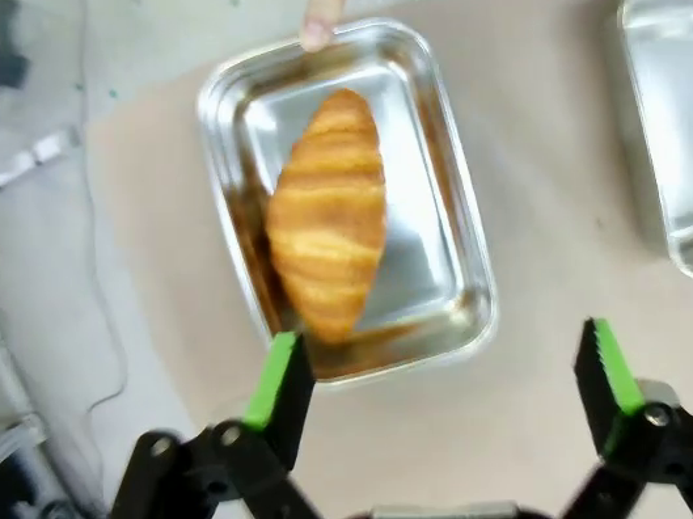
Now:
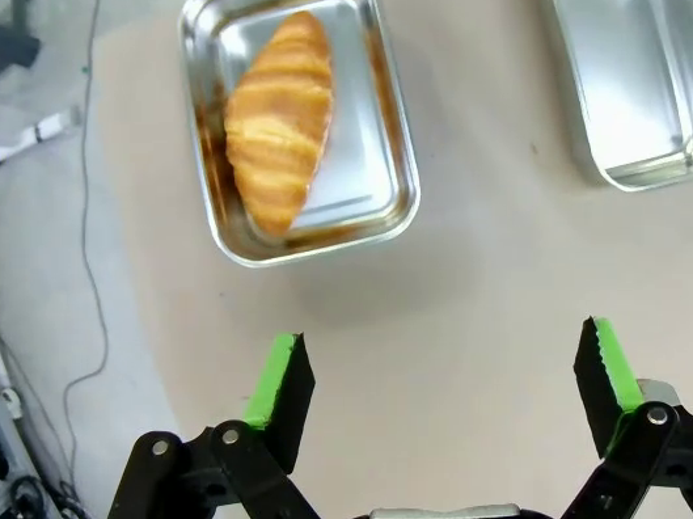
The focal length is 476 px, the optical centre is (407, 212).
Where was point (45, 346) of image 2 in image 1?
[62, 371]
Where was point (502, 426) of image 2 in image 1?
[562, 485]
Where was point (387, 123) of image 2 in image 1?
[448, 210]
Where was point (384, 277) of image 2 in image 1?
[449, 366]
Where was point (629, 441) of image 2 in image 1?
on the gripper
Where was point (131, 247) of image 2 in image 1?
[170, 348]
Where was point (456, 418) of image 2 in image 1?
[519, 483]
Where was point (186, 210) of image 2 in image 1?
[228, 311]
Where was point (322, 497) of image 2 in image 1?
out of view
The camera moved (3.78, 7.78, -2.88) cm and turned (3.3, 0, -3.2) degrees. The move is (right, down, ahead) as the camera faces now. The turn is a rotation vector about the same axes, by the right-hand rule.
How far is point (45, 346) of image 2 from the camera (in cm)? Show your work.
Match in image 1: (62, 371)
Lens distortion: too large to triangulate
Depth by eye ≈ 118.6 cm
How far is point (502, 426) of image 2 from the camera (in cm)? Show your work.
Match in image 1: (562, 485)
Lens distortion: too large to triangulate
Depth by eye ≈ 34.4 cm
